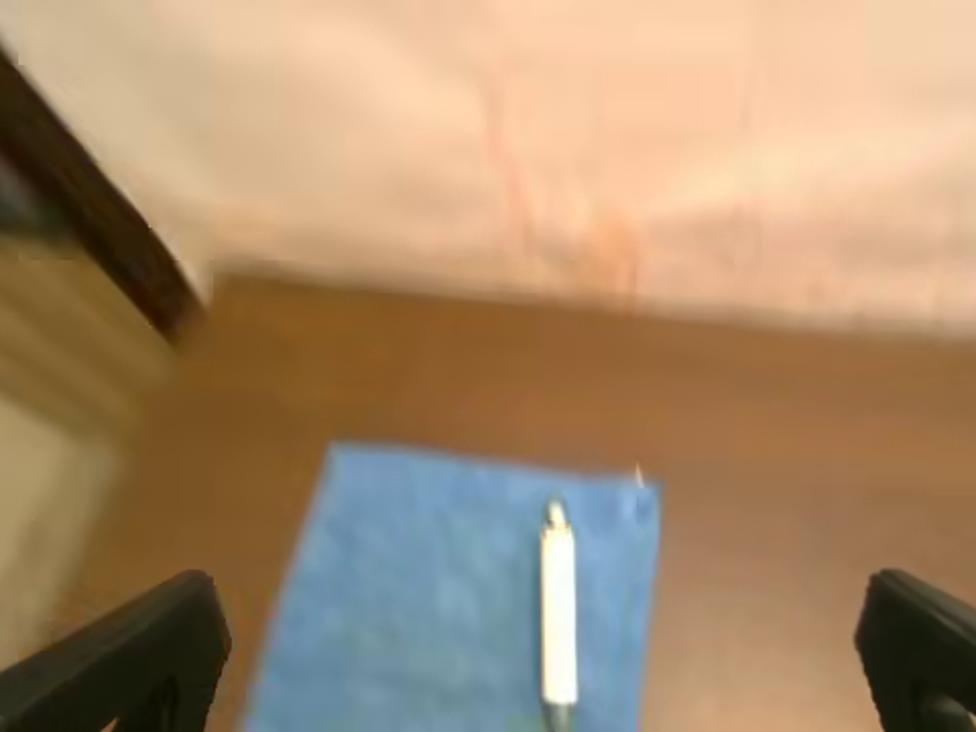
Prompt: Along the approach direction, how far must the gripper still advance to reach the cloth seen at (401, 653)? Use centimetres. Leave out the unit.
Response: 26.1

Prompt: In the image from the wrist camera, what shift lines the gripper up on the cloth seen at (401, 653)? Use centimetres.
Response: 10.8 to the left, then 33.0 down

